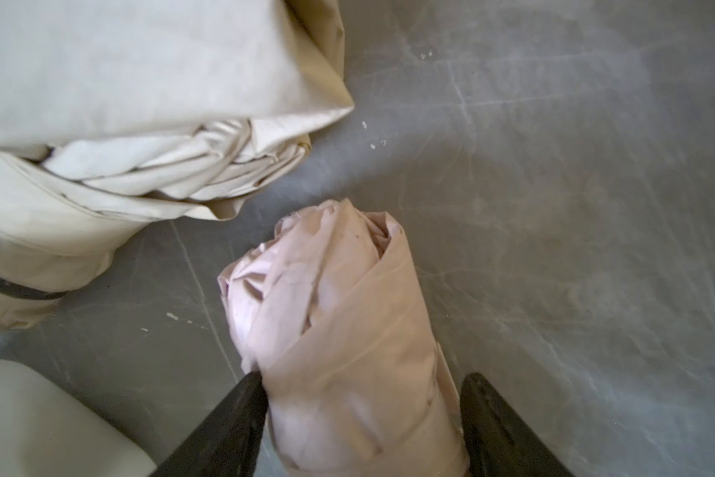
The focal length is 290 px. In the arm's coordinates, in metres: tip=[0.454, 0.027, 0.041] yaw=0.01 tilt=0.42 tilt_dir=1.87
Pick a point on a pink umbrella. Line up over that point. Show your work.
Pink umbrella: pixel (340, 323)
Spot straight below the gripper: (359, 389)
Offset right in the picture ≈ -0.003 m
Offset up in the picture ≈ 0.026 m
Picture right, in the arm's axes = (cos(yaw), sin(yaw)) = (cos(0.01), sin(0.01)) = (1.000, 0.010)
Picture up, in the arm's axes = (-sin(yaw), cos(yaw)) = (-0.010, 1.000)
Move = offset right × picture right + offset up × picture up = -0.003 × (1.000, 0.010) + 0.026 × (-0.010, 1.000) = (-0.003, 0.026) m
New position = tip + move = (0.454, 0.027) + (-0.003, 0.026) = (0.451, 0.053) m
Length of the move = √((-0.003)² + 0.026²) = 0.026 m
Already lined up (within 0.02 m)? 0.026 ≥ 0.02, so no
